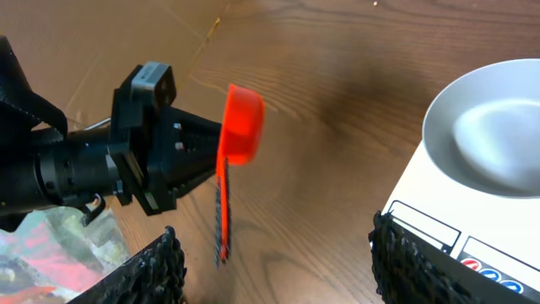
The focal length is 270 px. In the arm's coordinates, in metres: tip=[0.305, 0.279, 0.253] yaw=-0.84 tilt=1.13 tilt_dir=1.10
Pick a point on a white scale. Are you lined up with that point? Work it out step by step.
White scale: at (478, 225)
Going straight down, the gripper lands at: (425, 300)
Error right in the image ~ 0.066 m
Error up in the image ~ 0.057 m
Image right, in the arm's axes = (cos(yaw), sin(yaw)) = (cos(-0.84), sin(-0.84)) = (0.667, -0.745)
Image up, in the arm's axes = (-sin(yaw), cos(yaw)) = (0.745, 0.667)
Move = error right * image right + error up * image up = 0.066 * (0.667, -0.745) + 0.057 * (0.745, 0.667) = (0.086, -0.011) m
Goal = tip + move = (0.305, 0.279) + (0.086, -0.011) = (0.391, 0.268) m
Distance to move = sqrt(0.086**2 + (-0.011)**2) = 0.087 m
Lined up (within 0.02 m)? 0.087 >= 0.02, so no
